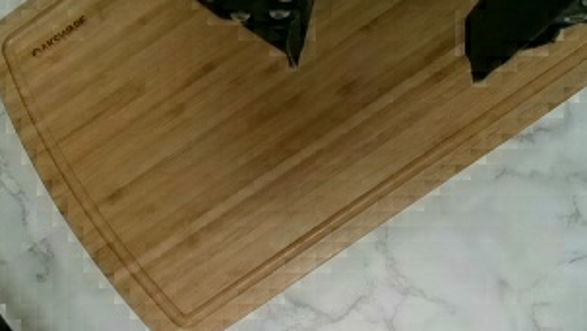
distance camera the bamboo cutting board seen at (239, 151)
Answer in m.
Roughly 0.44 m
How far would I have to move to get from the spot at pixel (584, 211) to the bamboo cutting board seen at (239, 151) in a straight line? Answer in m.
Roughly 0.25 m
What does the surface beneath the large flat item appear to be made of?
It appears to be made of marble or a marble-patterned material.
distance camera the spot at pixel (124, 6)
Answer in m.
Roughly 0.46 m
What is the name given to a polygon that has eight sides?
An octagon
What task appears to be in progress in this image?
A gripper appears to be positioned over a cutting board, but the specific task is not clear.
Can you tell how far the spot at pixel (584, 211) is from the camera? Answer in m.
Roughly 0.44 m
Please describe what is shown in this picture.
The picture shows a brown board with a groove around its edge lying on a white, grey-veined surface, with two dark gripper fingers visible at the top.
